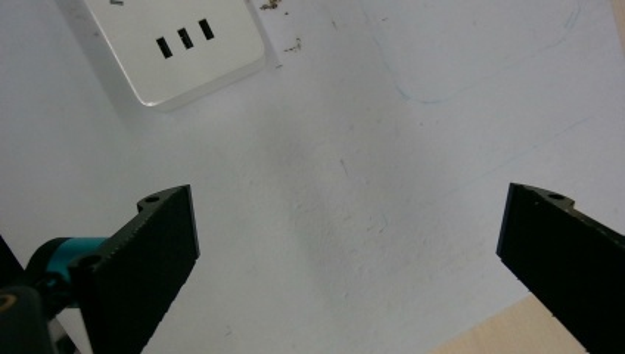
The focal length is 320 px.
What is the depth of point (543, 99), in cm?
26.7
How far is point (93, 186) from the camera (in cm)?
22.5
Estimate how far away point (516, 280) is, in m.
0.283
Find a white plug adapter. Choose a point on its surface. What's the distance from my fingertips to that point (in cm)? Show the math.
Where the fingertips would meet: pixel (337, 195), depth: about 11.2 cm
White plug adapter: pixel (184, 43), depth: about 19.7 cm
Forward = object depth - fingertip depth = 19.7 - 11.2 = 8.5 cm
Right of the fingertips: about -8.7 cm
Down from the fingertips: about -8.9 cm
Straight-line distance = sqrt(forward^2 + right^2 + down^2) = sqrt(8.5^2 + (-8.7)^2 + (-8.9)^2) = 15.1 cm
